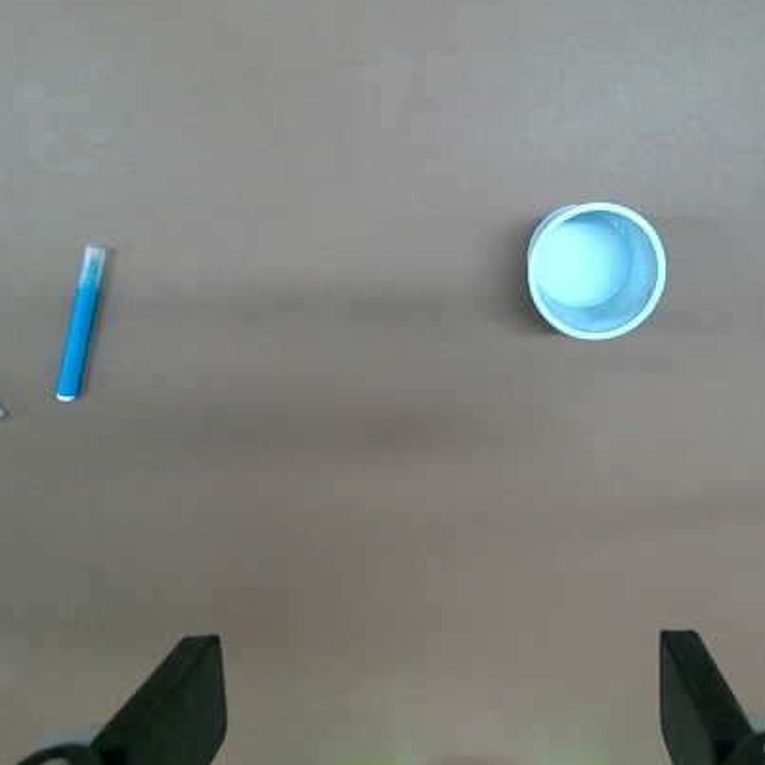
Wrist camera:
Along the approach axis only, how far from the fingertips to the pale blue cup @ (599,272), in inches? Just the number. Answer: 16.6
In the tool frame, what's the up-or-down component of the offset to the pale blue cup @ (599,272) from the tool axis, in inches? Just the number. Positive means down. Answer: -3.6
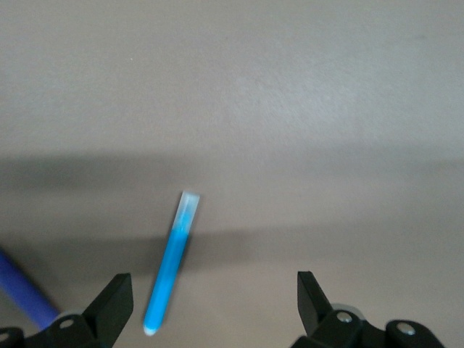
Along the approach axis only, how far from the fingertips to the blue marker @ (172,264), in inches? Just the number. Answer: 3.2
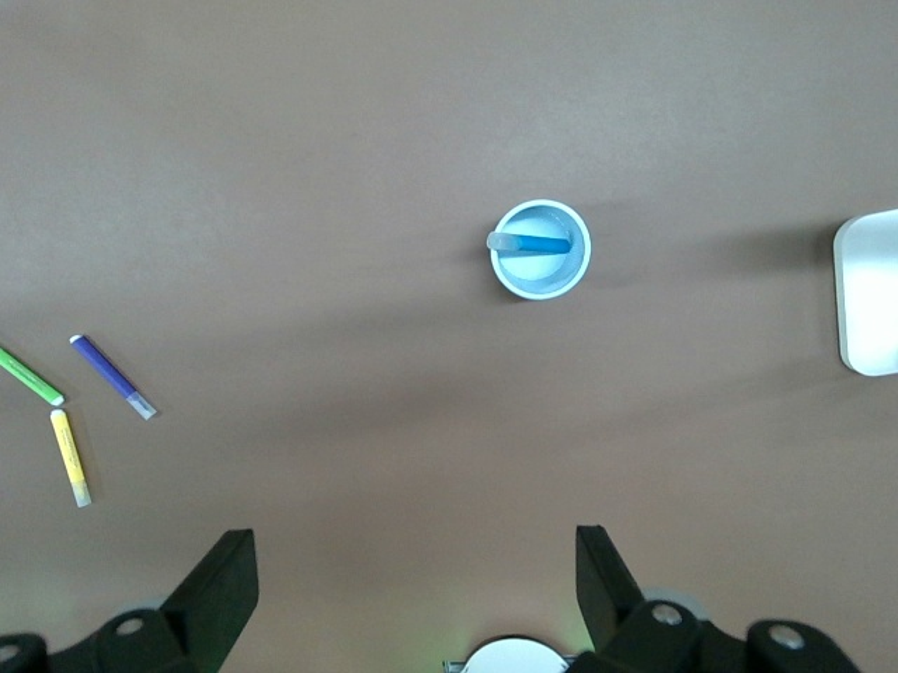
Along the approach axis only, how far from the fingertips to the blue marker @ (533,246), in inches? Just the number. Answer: 14.6
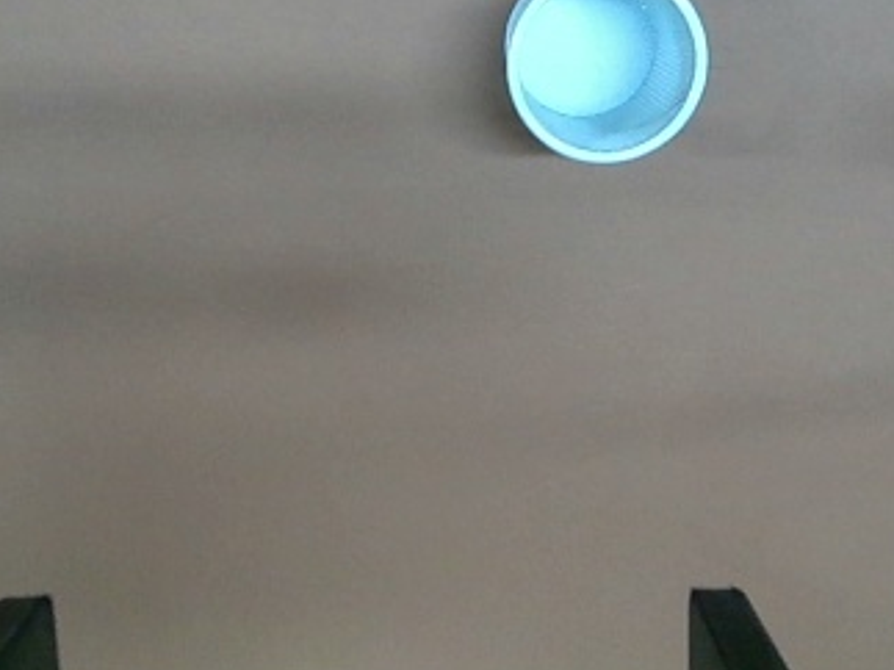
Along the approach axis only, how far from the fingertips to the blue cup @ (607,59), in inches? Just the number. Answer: 16.5
